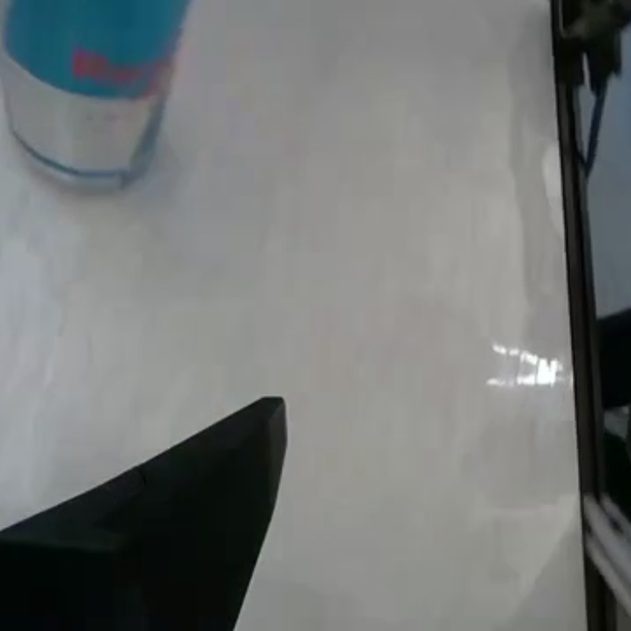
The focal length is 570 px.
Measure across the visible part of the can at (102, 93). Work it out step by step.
Physical size: about 5.2 cm
Edges: (2, 93), (167, 93)
Size in pixels = 167 - 2 = 165 px
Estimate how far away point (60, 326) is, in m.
0.213
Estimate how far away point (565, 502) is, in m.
0.306
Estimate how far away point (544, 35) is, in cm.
39.3
